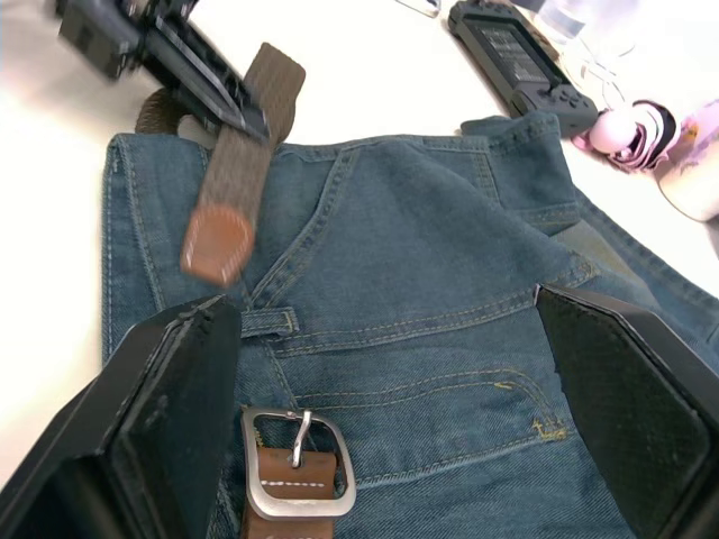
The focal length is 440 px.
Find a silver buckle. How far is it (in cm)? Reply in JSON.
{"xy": [271, 508], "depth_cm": 13.7}
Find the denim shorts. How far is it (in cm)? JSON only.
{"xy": [406, 249], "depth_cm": 25.3}
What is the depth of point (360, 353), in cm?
20.4
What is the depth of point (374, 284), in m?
0.231
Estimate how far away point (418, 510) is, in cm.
17.0
